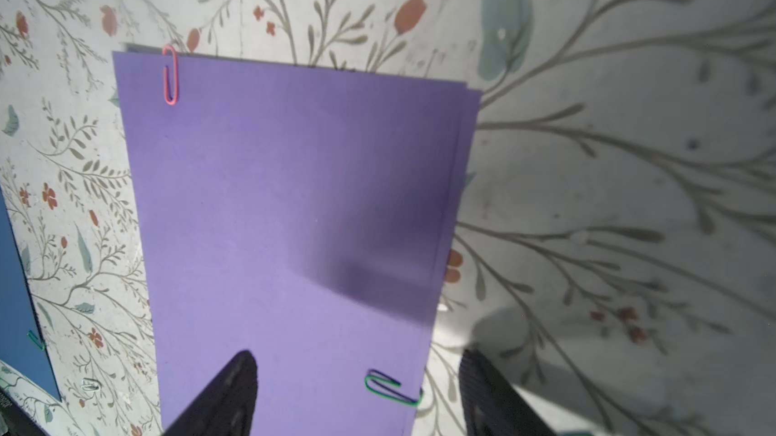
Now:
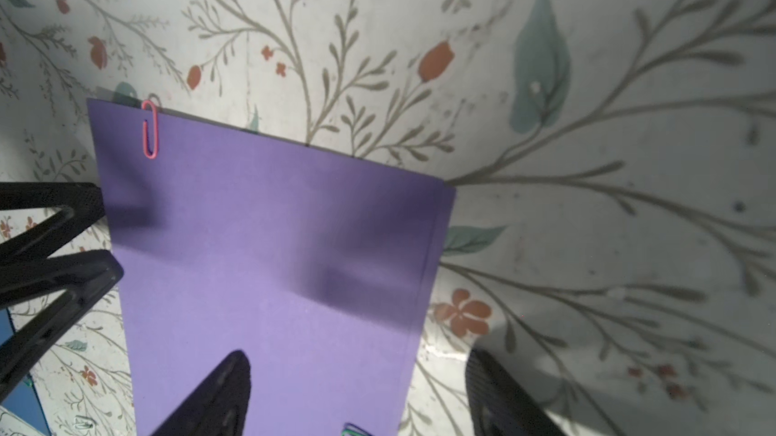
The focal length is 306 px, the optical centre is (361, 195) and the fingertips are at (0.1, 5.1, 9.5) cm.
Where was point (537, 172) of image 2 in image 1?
[503, 118]
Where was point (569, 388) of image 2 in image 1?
[536, 335]
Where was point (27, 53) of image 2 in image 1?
[46, 24]
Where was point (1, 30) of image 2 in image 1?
[24, 3]
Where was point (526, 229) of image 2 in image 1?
[494, 175]
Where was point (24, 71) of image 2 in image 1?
[44, 42]
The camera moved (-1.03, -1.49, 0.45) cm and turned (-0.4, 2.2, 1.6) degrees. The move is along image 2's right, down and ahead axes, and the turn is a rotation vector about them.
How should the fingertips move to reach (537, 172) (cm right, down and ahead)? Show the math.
Same point in image 1: (503, 118)
Lens distortion: small
With the camera's turn undone = (503, 118) rotated by (0.4, -2.2, -1.6) degrees = (487, 113)
Parallax in y = 113 - 172 = -59 px
Pixels from centre = 113 - 195 = -82 px
Depth = (focal length * move down - pixels from centre * move ahead) / parallax = (306 * (-1.49) - (-82) * 0.45) / (-59) = (-455.94 - (-36.9)) / (-59) = -419.04 / (-59) = 7.1 cm
Right of the camera = (x - centre x) * depth / focal length = (537 - 361) * 7.1 / 306 = 4.1 cm
Down from the camera = (y - centre y) * depth / focal length = (172 - 195) * 7.1 / 306 = -0.5 cm
From the fingertips = (right, down, depth) - fingertips = (4.1, -0.5, 7.1) - (0.1, 5.1, 9.5) = (4.0, -5.6, -2.4) cm
Between the fingers? no
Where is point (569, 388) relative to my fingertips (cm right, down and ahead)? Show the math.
Same point in image 1: (536, 335)
Lens distortion: small
With the camera's turn undone = (536, 335) rotated by (0.4, -2.2, -1.6) degrees = (524, 325)
Parallax in y = 325 - 388 = -63 px
Pixels from centre = 325 - 195 = 130 px
Depth = (focal length * move down - pixels from centre * move ahead) / parallax = (306 * (-1.49) - 130 * 0.45) / (-63) = (-455.94 - 58.5) / (-63) = -514.44 / (-63) = 8.2 cm
Right of the camera ≈ 5.6 cm
Down from the camera ≈ 4.8 cm
From the fingertips = (right, down, depth) - fingertips = (5.6, 4.8, 8.2) - (0.1, 5.1, 9.5) = (5.5, -0.3, -1.3) cm
Between the fingers? no
